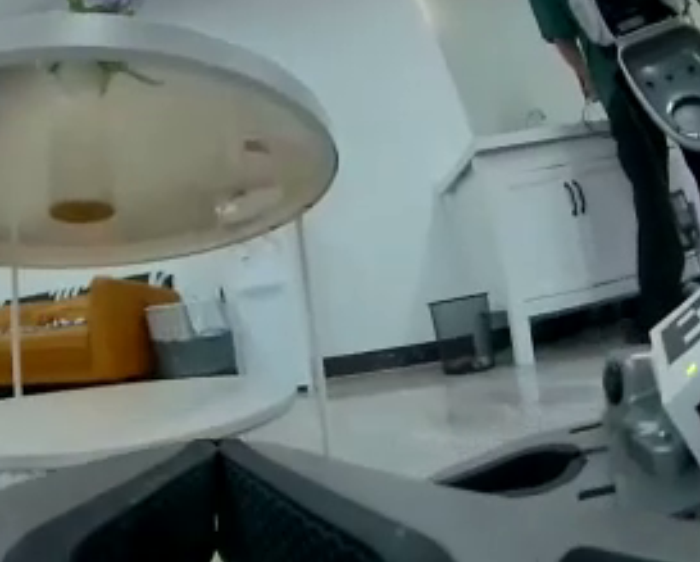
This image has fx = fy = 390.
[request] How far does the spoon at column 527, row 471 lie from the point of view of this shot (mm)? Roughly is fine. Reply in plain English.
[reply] I can't tell, because I don't see any spoon.
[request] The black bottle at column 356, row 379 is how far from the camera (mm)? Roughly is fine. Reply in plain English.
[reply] There isn't a black bottle in this view.
[request] is there an orange sofa here
Write 1 for yes and 0 for no.
[reply] 1
[request] Give the 3D distance separating pixel column 21, row 68 and pixel column 424, row 155. In mm, please. Roughly is fine. Reply in plain English.
[reply] Between pixel column 21, row 68 and pixel column 424, row 155, the distance is 1951mm.
[request] Is pixel column 278, row 150 more than 200mm from where the picture was taken? Write 1 for yes and 0 for no.
[reply] 1
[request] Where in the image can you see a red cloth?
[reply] I can't spot any red cloth.
